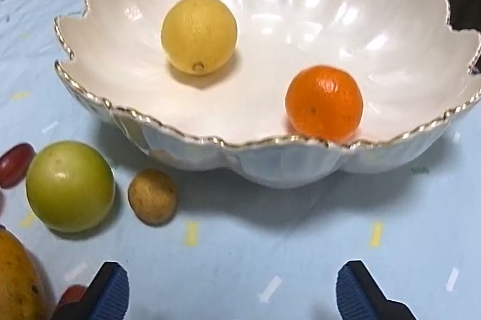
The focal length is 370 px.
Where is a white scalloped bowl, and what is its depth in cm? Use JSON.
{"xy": [301, 10], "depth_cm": 31.1}
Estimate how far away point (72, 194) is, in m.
0.162
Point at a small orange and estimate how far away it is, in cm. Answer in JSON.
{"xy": [324, 103], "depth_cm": 19.1}
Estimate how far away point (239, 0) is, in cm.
31.4
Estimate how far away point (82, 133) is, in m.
0.233
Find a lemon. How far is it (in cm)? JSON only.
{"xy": [197, 35], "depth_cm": 22.6}
